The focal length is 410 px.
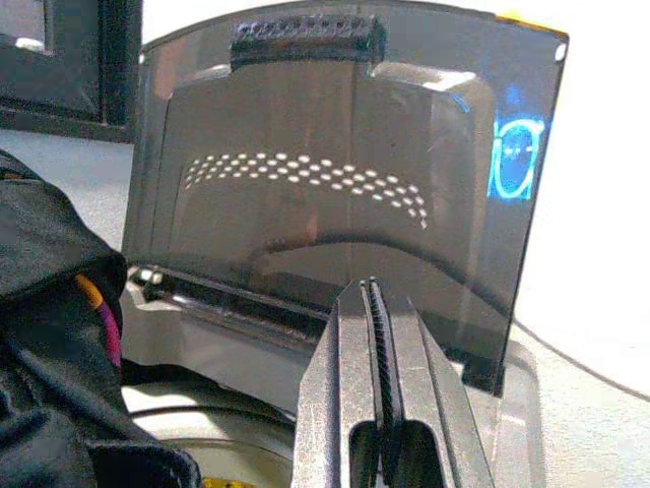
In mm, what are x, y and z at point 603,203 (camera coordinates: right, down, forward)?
(275, -31, 402)

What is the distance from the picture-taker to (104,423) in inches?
4.88

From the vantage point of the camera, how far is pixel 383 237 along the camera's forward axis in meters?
0.350

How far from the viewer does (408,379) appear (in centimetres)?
7.3

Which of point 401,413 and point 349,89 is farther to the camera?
point 349,89

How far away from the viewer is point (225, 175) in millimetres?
418

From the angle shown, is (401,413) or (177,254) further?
(177,254)

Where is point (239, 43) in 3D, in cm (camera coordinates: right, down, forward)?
(-8.4, -18.4, 38.9)

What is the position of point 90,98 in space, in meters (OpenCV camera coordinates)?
(-0.341, -0.198, 0.584)

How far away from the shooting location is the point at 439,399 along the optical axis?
0.232 ft

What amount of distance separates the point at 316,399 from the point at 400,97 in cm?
29.8

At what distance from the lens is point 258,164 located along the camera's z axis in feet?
1.309

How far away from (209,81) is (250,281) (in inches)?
8.14

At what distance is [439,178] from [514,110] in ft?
0.233

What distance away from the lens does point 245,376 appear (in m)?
0.392

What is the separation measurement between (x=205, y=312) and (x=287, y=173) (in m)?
0.167

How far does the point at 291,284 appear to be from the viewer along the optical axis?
1.303 ft

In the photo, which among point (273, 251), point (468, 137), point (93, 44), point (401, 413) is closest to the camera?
point (401, 413)

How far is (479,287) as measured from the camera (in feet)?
1.025

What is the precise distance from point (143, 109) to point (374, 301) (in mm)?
454

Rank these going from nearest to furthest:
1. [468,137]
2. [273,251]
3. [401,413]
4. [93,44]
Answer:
[401,413], [468,137], [273,251], [93,44]

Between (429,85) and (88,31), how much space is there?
20.29 inches

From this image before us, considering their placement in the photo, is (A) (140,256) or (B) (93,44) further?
(B) (93,44)
